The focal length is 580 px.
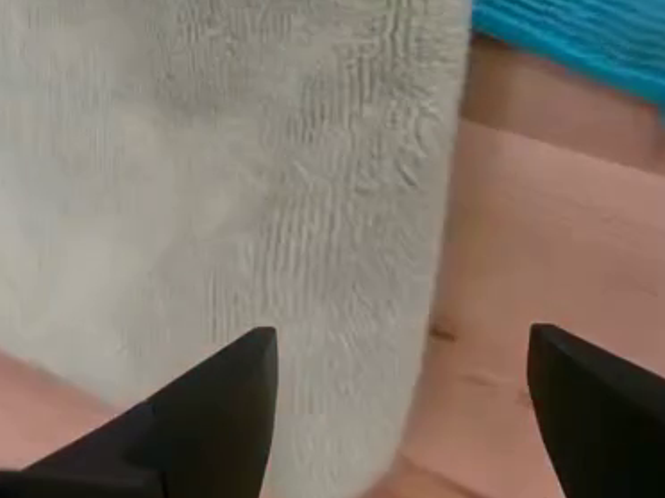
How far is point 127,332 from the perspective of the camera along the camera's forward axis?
0.654 feet

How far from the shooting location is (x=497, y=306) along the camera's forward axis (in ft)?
0.44

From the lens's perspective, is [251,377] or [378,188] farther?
[378,188]

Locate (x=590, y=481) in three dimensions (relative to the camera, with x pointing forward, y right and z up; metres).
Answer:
(0.082, 0.037, -0.034)

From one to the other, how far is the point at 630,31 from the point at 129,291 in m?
0.16

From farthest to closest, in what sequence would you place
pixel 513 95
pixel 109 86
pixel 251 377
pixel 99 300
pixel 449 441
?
1. pixel 99 300
2. pixel 109 86
3. pixel 449 441
4. pixel 513 95
5. pixel 251 377

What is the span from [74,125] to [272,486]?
0.429 ft

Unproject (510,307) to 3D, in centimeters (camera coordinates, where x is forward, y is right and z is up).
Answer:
(13.3, 4.1, -1.4)

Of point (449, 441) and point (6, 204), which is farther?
point (6, 204)

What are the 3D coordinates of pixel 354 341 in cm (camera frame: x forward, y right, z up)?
(15.3, 0.6, -2.5)

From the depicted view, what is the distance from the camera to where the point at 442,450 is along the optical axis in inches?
5.98

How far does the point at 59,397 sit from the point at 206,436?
0.648ft

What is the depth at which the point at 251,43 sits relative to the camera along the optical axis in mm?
148

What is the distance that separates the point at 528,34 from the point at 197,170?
9.6 centimetres

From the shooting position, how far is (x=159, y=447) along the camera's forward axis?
63mm

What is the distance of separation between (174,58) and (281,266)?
0.213 ft

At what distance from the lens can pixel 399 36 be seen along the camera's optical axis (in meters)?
0.13

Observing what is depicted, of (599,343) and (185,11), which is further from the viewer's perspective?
(185,11)

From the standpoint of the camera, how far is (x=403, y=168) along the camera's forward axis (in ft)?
0.45

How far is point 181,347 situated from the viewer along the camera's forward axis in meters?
0.19

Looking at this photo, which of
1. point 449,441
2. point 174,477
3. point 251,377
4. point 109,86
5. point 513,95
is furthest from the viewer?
point 109,86

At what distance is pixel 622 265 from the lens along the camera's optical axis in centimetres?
11.9
